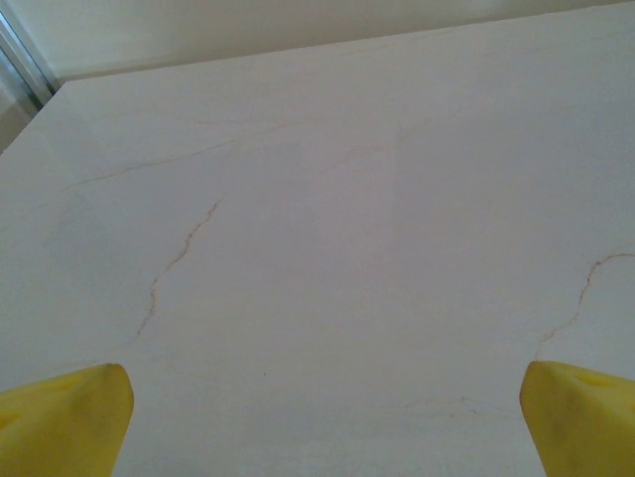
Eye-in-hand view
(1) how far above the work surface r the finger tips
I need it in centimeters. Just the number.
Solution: 6.7
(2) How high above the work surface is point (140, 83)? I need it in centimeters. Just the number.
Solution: 0.0
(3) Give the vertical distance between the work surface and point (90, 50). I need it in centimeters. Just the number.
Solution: 2.1
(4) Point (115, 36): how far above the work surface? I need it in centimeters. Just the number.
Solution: 3.1
